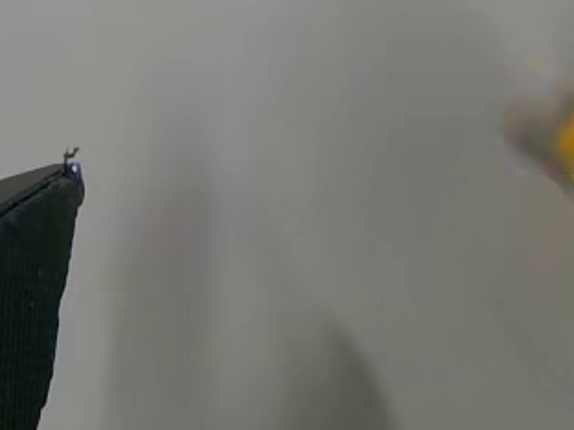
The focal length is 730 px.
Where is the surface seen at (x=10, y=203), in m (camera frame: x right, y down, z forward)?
(-0.030, -0.001, 0.080)

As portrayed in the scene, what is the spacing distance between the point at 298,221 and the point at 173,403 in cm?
5.0

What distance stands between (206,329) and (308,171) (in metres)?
0.048

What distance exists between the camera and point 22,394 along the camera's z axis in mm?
78

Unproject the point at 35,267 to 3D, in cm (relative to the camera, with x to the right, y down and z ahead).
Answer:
(-2.9, 0.6, 8.3)

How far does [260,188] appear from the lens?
0.553ft

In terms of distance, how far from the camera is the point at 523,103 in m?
0.201

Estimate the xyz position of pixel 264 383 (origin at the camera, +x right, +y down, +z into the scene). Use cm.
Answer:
(-0.4, 3.1, 14.0)

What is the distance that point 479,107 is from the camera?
0.646 feet

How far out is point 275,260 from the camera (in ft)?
0.515

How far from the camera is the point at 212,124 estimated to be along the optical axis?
0.179 metres

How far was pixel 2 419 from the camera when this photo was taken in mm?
72

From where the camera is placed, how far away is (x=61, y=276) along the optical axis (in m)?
0.093

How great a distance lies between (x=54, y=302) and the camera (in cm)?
8.9
